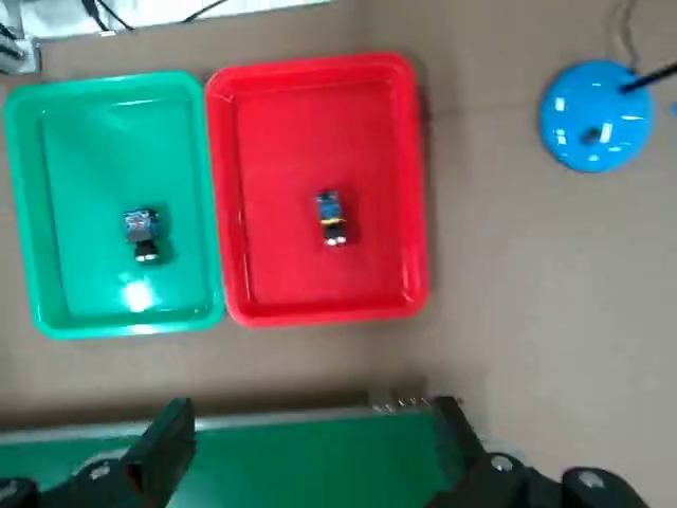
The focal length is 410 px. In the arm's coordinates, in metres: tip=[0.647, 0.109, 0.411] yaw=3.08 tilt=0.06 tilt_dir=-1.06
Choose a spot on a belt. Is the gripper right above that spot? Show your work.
Belt: at (296, 455)
Where the gripper would land: (345, 278)
Offset right in the image ≈ -0.059 m
Offset up in the image ≈ -0.216 m
Image right, in the arm's axes = (cos(yaw), sin(yaw)) = (cos(3.08), sin(3.08)) = (-0.998, 0.062)
Image up, in the arm's axes = (-sin(yaw), cos(yaw)) = (-0.062, -0.998)
Move = offset right × image right + offset up × image up = -0.059 × (-0.998, 0.062) + (-0.216) × (-0.062, -0.998) = (0.072, 0.212) m
New position = tip + move = (0.647, 0.109) + (0.072, 0.212) = (0.719, 0.321) m
Length of the move = √(0.072² + 0.212²) = 0.224 m
Lined up (within 0.02 m)? 0.224 ≥ 0.02, so no
